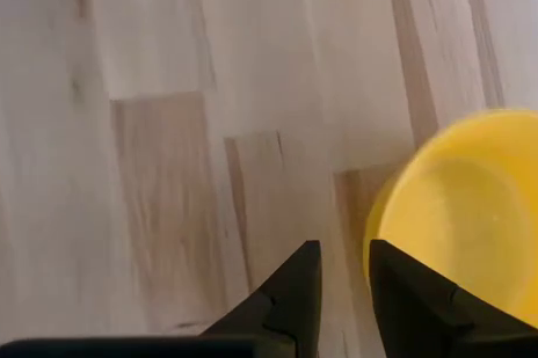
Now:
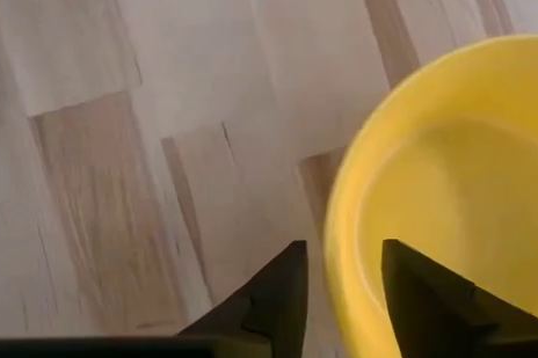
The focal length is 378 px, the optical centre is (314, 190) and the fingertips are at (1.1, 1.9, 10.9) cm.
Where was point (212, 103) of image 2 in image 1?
[270, 114]
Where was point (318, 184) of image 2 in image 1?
[347, 195]
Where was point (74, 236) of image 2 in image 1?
[136, 213]
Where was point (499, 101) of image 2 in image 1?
[494, 152]
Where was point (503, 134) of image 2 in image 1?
[490, 176]
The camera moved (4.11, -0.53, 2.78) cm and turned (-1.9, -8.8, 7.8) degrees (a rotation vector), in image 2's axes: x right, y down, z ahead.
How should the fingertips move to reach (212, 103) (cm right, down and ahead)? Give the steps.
Match in image 1: (270, 114)
Lens distortion: small
Without the rotation = (270, 114) rotated by (1.9, 8.8, -7.8) degrees = (317, 104)
Shift in x = 317 - 212 = 105 px
Pixels from centre = 317 - 314 = 3 px
Depth = (focal length * move right - pixels from centre * move ahead) / shift = (378 * 4.11 - 3 * 2.78) / 105 = (1553.58 - 8.34) / 105 = 1545.24 / 105 = 14.7 cm
Right of the camera = (x - centre x) * depth / focal length = (212 - 314) * 14.7 / 378 = -4.0 cm
Down from the camera = (y - centre y) * depth / focal length = (103 - 190) * 14.7 / 378 = -3.4 cm
Offset = (right, down, depth) - fingertips = (-4.0, -3.4, 14.7) - (1.1, 1.9, 10.9) = (-5.1, -5.3, 3.8) cm
Would the fingertips close on that exact spot? no
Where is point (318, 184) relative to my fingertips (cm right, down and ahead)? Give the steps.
Match in image 1: (347, 195)
Lens distortion: small
Without the rotation = (347, 195) rotated by (1.9, 8.8, -7.8) degrees = (406, 174)
Shift in x = 406 - 318 = 88 px
Pixels from centre = 406 - 314 = 92 px
Depth = (focal length * move right - pixels from centre * move ahead) / shift = (378 * 4.11 - 92 * 2.78) / 88 = (1553.58 - 255.76) / 88 = 1297.82 / 88 = 14.7 cm
Right of the camera = (x - centre x) * depth / focal length = (318 - 314) * 14.7 / 378 = 0.2 cm
Down from the camera = (y - centre y) * depth / focal length = (184 - 190) * 14.7 / 378 = -0.2 cm
Offset = (right, down, depth) - fingertips = (0.2, -0.2, 14.7) - (1.1, 1.9, 10.9) = (-0.9, -2.1, 3.8) cm
Would the fingertips close on that exact spot? no
